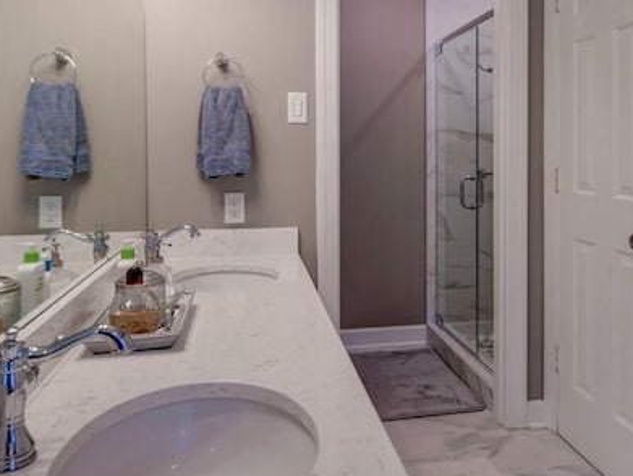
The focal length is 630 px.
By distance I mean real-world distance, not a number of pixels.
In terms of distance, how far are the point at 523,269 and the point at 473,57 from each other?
1.35 meters

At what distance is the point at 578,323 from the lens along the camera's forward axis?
87.2 inches

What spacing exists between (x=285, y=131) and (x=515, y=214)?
3.11 ft

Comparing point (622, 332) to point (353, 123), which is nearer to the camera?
point (622, 332)

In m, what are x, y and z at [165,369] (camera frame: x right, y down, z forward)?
(-0.24, 0.21, 1.02)

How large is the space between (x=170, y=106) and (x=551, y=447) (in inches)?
74.8

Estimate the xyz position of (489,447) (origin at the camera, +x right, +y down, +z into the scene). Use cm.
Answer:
(67, 81, 235)

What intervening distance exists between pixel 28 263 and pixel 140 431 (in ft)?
1.44

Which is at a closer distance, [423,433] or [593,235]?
[593,235]

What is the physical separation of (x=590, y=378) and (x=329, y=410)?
5.44 feet

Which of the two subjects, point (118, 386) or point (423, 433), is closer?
point (118, 386)

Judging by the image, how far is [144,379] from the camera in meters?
0.98

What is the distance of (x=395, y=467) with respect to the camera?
67 cm

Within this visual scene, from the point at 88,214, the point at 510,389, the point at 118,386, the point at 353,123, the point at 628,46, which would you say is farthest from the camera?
the point at 353,123

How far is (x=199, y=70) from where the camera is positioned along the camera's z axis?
90.6 inches

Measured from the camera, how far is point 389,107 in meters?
3.73

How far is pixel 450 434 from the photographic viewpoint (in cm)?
250

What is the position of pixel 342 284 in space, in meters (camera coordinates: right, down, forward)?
(0.16, 0.28, 3.75)

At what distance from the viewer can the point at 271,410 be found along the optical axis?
0.91 m

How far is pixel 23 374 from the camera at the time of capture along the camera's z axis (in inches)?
29.7

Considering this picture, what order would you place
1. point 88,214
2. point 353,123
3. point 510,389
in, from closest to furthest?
point 88,214, point 510,389, point 353,123

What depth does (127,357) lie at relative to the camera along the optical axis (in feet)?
3.61

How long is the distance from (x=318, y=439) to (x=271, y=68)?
5.86 ft
